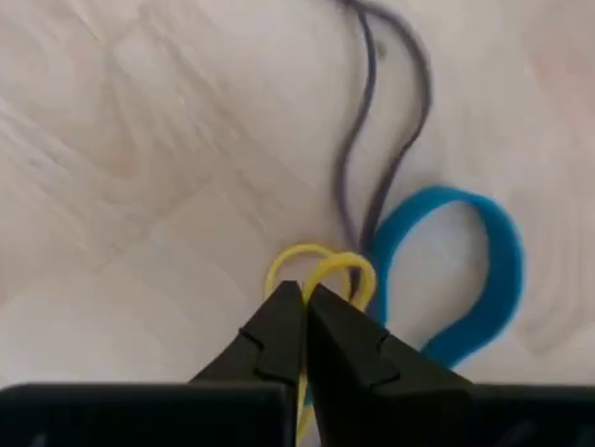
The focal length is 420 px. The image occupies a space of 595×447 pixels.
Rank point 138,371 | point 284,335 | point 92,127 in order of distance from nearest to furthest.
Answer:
point 284,335 < point 92,127 < point 138,371

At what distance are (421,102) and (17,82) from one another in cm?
10.7

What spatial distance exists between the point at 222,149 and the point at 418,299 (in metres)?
0.078

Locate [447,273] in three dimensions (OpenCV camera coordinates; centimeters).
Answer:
(4.7, 1.6, 13.6)

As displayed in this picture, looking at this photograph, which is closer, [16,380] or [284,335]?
[284,335]

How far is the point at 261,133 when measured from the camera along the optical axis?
11.4 centimetres

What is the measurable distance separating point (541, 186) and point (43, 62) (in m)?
0.145

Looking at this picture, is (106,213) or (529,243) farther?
(529,243)

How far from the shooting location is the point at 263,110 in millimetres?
112

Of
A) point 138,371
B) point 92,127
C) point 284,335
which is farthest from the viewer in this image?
point 138,371

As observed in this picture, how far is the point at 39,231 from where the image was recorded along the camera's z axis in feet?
0.358

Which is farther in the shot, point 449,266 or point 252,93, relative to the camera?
point 449,266

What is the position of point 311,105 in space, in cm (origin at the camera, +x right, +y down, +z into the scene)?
(0.4, -3.2, 11.4)

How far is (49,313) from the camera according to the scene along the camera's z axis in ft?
0.380

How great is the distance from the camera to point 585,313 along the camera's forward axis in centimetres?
15.0

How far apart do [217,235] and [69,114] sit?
0.167ft

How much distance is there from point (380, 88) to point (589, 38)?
0.061 meters

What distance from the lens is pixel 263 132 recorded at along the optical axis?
11.4 centimetres

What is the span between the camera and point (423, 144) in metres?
0.123

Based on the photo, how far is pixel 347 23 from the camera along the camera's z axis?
111 mm

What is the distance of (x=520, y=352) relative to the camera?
0.150 m

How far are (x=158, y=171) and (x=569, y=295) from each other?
139 mm

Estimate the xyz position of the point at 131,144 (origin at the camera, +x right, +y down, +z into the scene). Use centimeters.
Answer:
(-4.5, -2.1, 10.8)
